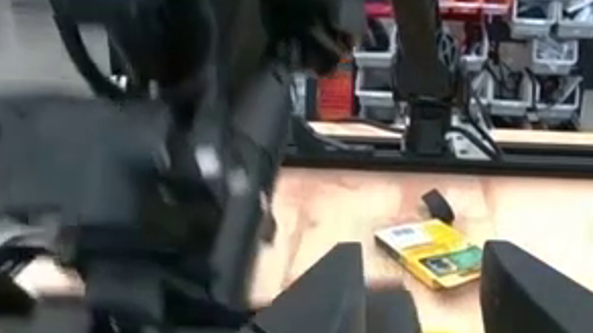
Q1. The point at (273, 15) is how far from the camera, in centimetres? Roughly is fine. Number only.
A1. 29

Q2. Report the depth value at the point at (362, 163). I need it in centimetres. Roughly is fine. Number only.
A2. 80

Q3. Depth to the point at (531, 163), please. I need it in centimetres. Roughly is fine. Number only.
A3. 77

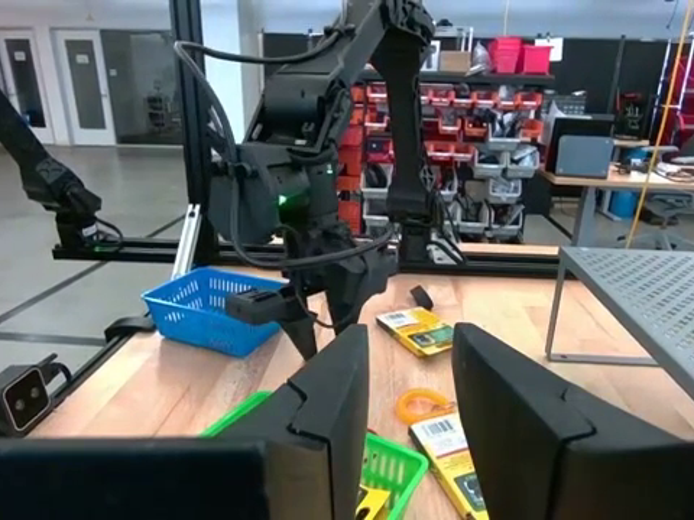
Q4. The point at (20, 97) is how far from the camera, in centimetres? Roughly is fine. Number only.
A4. 501

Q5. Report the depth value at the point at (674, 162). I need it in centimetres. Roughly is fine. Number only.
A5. 296

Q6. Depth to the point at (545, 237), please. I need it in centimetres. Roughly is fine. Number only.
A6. 355

